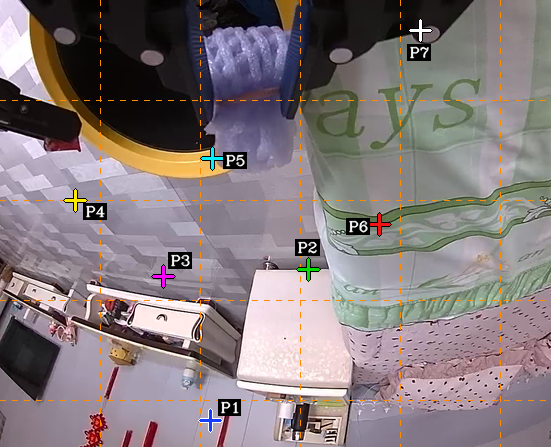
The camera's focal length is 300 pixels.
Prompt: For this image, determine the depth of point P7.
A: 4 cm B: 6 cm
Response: B

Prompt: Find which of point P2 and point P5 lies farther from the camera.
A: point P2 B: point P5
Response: A

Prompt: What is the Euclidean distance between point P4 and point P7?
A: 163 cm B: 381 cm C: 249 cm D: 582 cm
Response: A

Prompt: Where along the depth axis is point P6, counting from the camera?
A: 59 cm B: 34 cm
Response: B

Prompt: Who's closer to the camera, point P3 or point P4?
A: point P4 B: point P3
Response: A

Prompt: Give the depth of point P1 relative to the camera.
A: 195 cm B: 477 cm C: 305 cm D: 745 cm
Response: A

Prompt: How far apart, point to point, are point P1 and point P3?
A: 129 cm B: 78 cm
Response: A

